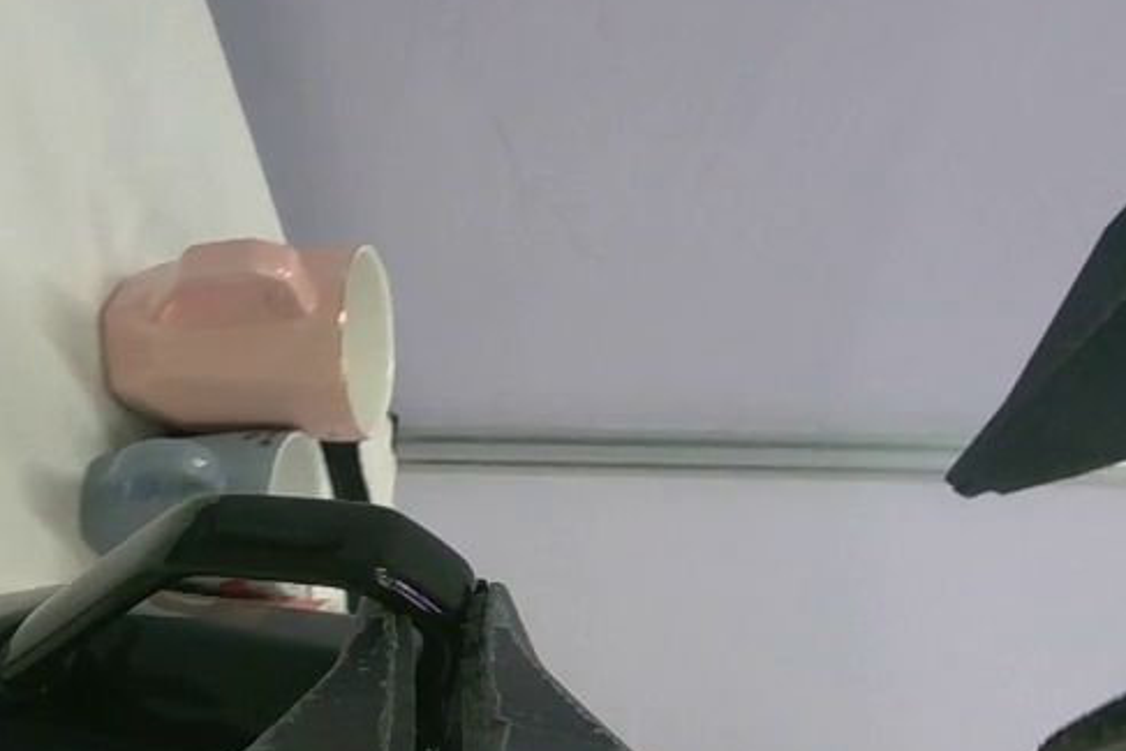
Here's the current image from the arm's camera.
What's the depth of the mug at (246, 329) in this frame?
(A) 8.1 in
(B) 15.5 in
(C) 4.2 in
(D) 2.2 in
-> B
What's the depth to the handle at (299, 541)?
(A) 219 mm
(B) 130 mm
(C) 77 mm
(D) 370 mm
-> B
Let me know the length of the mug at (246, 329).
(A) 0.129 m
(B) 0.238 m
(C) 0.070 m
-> A
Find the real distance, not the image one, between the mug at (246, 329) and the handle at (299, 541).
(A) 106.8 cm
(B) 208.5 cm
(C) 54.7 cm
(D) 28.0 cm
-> D
